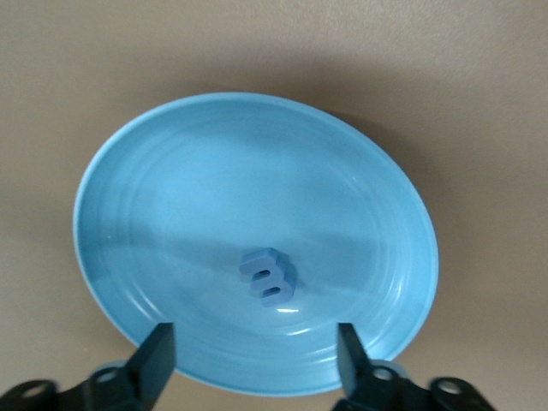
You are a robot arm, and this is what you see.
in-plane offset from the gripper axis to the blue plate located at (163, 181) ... 52 millimeters left and 76 millimeters up
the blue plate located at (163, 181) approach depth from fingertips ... 24 millimeters
